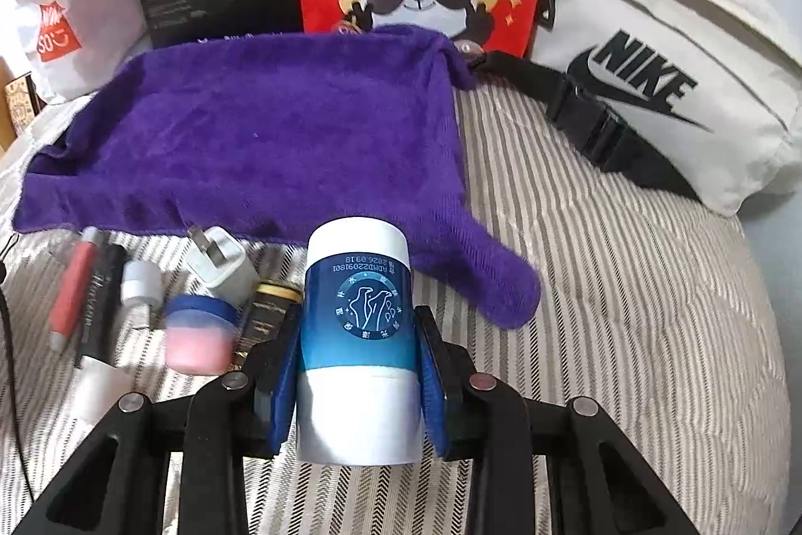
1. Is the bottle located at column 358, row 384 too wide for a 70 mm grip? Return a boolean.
false
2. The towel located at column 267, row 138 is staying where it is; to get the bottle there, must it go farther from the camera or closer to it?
farther
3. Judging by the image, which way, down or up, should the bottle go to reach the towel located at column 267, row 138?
up
